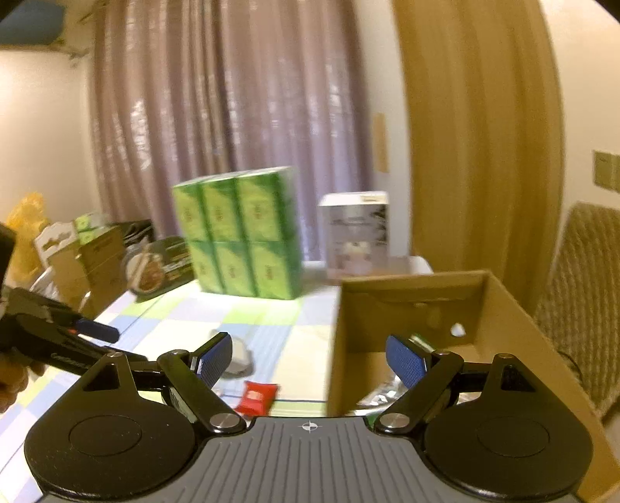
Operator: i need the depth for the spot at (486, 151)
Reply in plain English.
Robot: The depth of the spot at (486, 151) is 0.59 metres.
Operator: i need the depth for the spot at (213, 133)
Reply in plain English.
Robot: The depth of the spot at (213, 133) is 1.36 metres.
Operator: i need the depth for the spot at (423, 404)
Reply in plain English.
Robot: The depth of the spot at (423, 404) is 0.06 metres.
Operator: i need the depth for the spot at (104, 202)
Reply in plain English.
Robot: The depth of the spot at (104, 202) is 1.59 metres.
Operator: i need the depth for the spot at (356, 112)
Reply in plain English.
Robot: The depth of the spot at (356, 112) is 1.31 metres.
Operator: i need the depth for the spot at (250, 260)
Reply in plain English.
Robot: The depth of the spot at (250, 260) is 0.58 metres.
